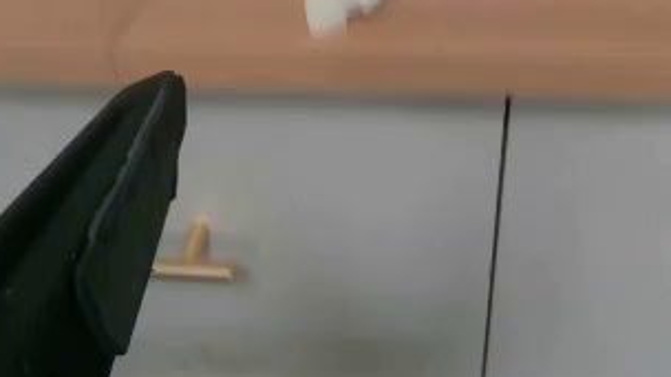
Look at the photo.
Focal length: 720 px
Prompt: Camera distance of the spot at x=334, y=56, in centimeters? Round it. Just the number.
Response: 28

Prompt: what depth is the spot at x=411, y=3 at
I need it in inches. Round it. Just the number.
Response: 11

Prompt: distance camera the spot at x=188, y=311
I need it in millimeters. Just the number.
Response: 515

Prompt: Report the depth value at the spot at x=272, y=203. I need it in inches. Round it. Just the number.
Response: 16

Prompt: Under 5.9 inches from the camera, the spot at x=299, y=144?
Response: Nope

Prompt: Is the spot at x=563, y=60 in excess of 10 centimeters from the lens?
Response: Yep

